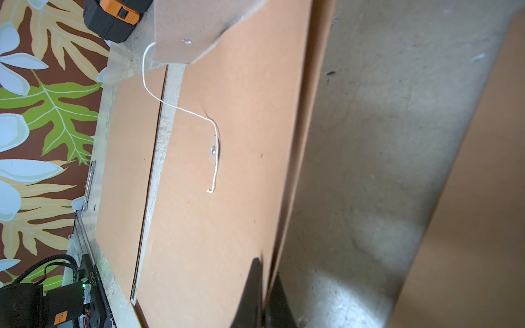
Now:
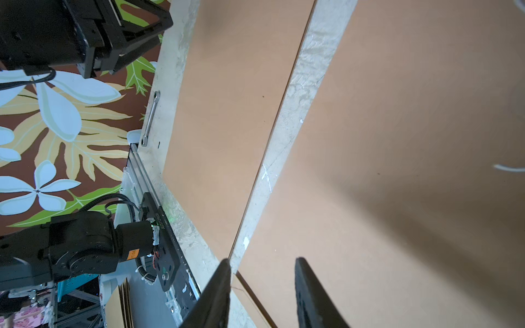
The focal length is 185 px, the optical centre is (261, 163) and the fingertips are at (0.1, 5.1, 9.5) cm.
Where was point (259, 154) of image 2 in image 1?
[145, 201]
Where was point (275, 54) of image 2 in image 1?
[149, 130]
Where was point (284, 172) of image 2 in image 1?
[155, 211]
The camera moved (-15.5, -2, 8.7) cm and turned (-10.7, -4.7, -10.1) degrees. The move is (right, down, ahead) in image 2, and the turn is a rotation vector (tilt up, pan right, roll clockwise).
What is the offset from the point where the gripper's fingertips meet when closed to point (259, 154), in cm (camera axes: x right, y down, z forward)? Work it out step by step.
In image 1: (145, 201)
Lens distortion: small
Without the rotation = (145, 201) rotated by (10.7, 4.7, 10.1) degrees = (165, 147)
Disparity in x = 165 − 259 = -94 px
Pixels from centre = 165 − 261 = -96 px
Depth = (focal length × move right − pixels from centre × move ahead) ÷ disparity = (185 × (-15.5) − (-96) × 8.7) ÷ (-94) = (-2867.5 − (-835.2)) ÷ (-94) = -2032.3 ÷ (-94) = 21.6 cm
Right of the camera = (x − centre x) × depth ÷ focal length = (259 − 261) × 21.6 ÷ 185 = -0.2 cm
Down from the camera = (y − centre y) × depth ÷ focal length = (154 − 163) × 21.6 ÷ 185 = -1.1 cm
From the fingertips = (right, down, depth) − fingertips = (-0.2, -1.1, 21.6) − (0.1, 5.1, 9.5) = (-0.3, -6.2, 12.1) cm
Between the fingers? no
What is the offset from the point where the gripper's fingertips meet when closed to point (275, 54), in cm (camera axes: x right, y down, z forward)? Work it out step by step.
In image 1: (149, 130)
Lens distortion: small
Without the rotation = (149, 130) rotated by (10.7, 4.7, 10.1) degrees = (173, 77)
Disparity in x = 173 − 275 = -102 px
Pixels from centre = 173 − 261 = -88 px
Depth = (focal length × move right − pixels from centre × move ahead) ÷ disparity = (185 × (-15.5) − (-88) × 8.7) ÷ (-102) = (-2867.5 − (-765.6)) ÷ (-102) = -2101.9 ÷ (-102) = 20.6 cm
Right of the camera ≈ 1.6 cm
Down from the camera ≈ -11.4 cm
From the fingertips = (right, down, depth) − fingertips = (1.6, -11.4, 20.6) − (0.1, 5.1, 9.5) = (1.5, -16.5, 11.1) cm
Between the fingers? no
